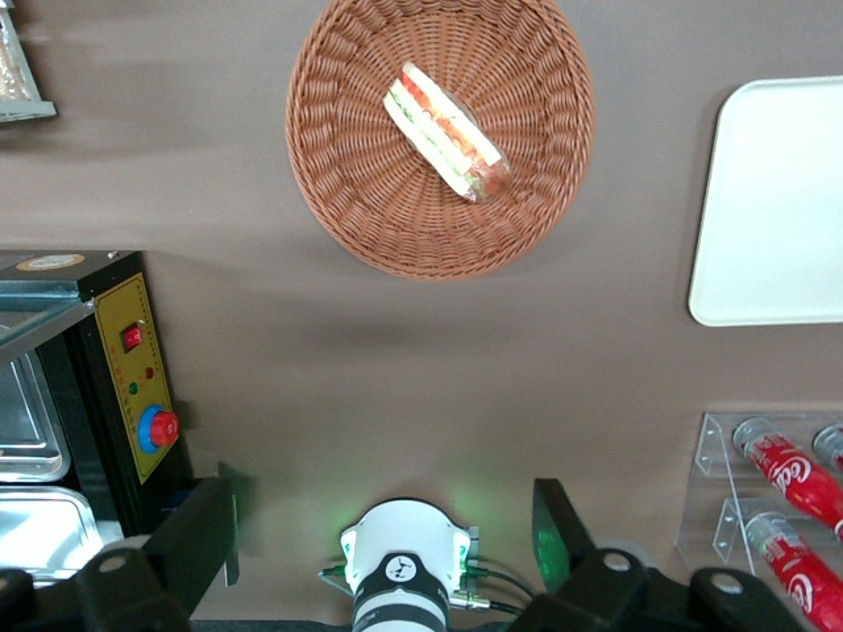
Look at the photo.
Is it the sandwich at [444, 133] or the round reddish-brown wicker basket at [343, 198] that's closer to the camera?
sandwich
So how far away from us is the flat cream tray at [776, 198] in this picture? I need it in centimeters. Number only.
55.3
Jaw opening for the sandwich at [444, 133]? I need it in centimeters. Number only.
5.2
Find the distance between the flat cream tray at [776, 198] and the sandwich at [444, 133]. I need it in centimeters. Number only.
38.2
